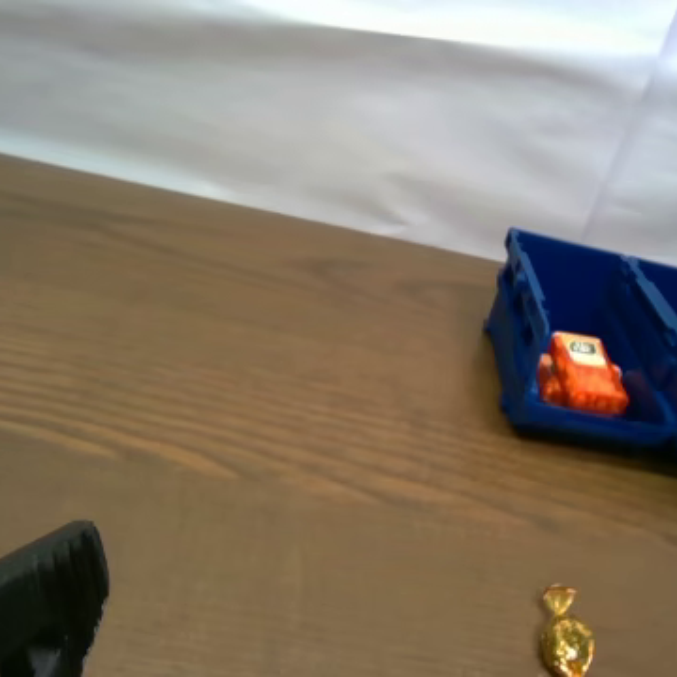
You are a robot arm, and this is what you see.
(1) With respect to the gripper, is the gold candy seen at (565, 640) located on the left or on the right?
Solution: right
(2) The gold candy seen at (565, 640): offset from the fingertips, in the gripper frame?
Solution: 7.1 cm right, 16.4 cm down and 11.5 cm forward
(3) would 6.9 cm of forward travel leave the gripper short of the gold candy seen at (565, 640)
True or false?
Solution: true
